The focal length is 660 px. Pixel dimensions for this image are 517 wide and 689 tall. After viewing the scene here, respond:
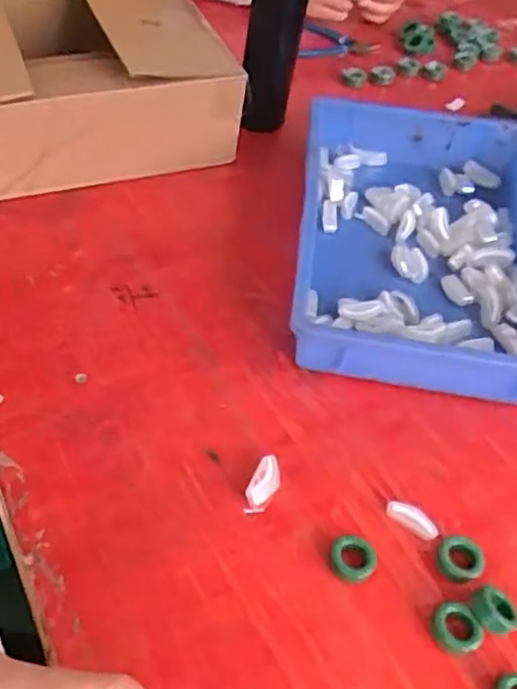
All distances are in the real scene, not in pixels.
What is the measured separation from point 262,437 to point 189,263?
0.218 meters

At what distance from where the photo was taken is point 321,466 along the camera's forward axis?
20.12 inches

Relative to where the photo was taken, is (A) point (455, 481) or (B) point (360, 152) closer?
(A) point (455, 481)

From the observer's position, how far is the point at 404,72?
963 mm

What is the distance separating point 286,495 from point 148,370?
16.0cm

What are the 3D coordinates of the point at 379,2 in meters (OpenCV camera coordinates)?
(0.171, -0.501, 1.033)

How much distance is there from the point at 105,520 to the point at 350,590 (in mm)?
178

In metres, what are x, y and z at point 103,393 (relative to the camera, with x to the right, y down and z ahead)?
(-0.129, 0.041, 0.536)

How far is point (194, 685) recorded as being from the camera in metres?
0.403

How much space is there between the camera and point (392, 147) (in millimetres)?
795

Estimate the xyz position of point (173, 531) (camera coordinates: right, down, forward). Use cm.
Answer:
(-6.1, 13.4, 46.3)

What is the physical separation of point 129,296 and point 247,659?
336 millimetres

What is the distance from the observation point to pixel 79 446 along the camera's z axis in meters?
0.501

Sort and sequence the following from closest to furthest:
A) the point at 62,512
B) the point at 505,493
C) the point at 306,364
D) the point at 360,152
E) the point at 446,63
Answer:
the point at 62,512 → the point at 505,493 → the point at 306,364 → the point at 360,152 → the point at 446,63

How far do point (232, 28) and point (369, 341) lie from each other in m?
0.714

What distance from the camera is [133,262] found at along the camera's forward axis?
645 mm

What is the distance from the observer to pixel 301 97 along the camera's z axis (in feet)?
2.986

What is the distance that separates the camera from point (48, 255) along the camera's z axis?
0.638 metres

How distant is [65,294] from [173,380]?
143 mm

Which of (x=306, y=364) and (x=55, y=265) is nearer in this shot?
(x=306, y=364)

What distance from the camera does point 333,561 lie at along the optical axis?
46.5 cm

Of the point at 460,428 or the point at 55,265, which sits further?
the point at 55,265

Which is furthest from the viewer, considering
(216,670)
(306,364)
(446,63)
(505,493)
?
(446,63)
